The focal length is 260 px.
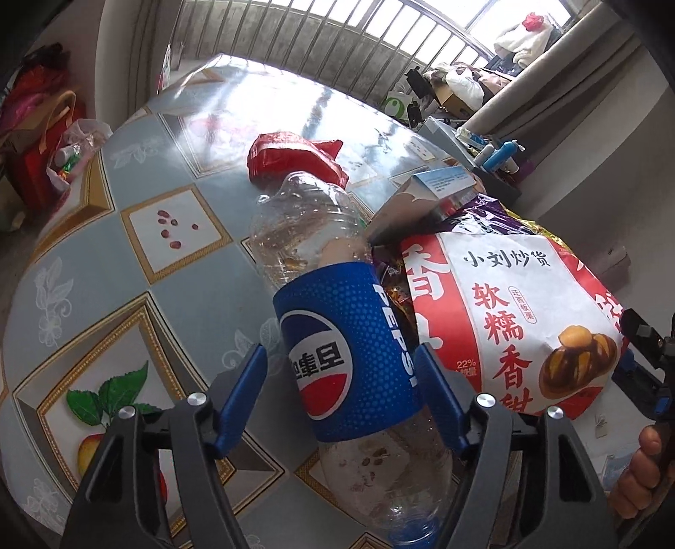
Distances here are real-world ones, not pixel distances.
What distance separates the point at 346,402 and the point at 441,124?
1.197 m

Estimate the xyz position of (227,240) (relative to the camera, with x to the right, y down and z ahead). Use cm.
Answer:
(-7.8, -3.2, 17.0)

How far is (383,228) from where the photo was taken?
0.656 ft

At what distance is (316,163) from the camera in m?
0.213

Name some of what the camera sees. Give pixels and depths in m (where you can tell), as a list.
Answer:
- clear plastic bottle (337, 304)
- small box (443, 180): 0.209 m
- desk (126, 262): 0.128 m
- red wrapper (295, 156): 0.209 m

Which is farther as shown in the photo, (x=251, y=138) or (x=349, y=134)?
(x=349, y=134)

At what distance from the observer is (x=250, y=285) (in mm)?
164

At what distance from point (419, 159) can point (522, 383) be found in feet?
1.231

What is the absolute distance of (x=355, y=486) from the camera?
12.9 centimetres

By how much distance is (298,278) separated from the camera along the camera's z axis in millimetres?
122

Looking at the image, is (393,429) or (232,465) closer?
(232,465)

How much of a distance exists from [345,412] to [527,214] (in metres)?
1.517

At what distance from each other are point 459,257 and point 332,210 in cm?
9.6

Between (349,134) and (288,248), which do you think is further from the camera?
(349,134)

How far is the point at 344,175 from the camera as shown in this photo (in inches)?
9.59

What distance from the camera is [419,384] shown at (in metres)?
0.102

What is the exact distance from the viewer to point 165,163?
0.565 feet

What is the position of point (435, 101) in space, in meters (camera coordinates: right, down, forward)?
(0.614, -1.159, 1.254)
